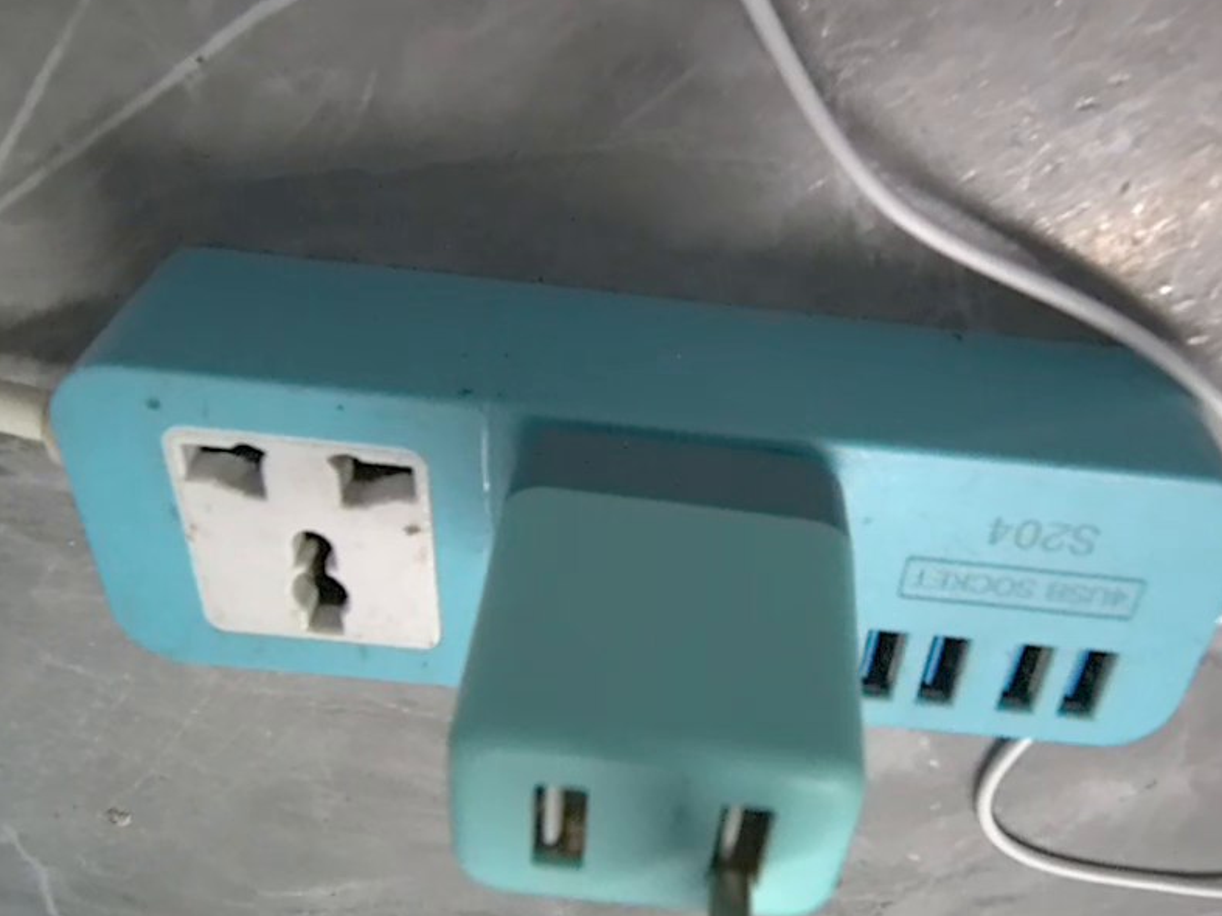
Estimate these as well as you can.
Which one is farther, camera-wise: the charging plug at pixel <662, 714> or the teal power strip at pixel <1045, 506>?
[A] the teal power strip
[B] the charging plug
A
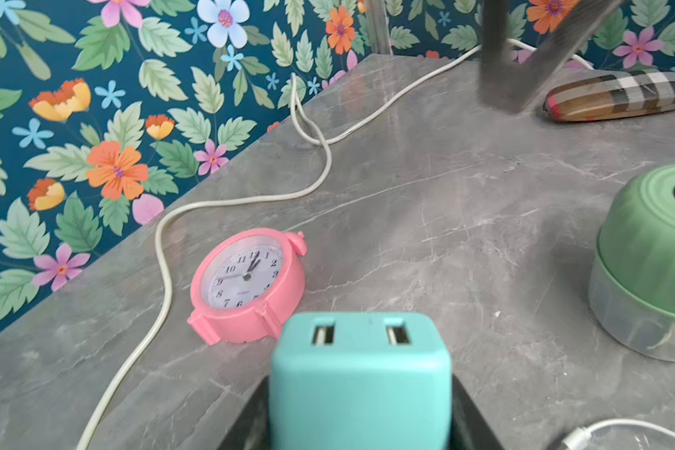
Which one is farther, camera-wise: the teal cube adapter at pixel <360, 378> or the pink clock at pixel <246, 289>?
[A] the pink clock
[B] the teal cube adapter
A
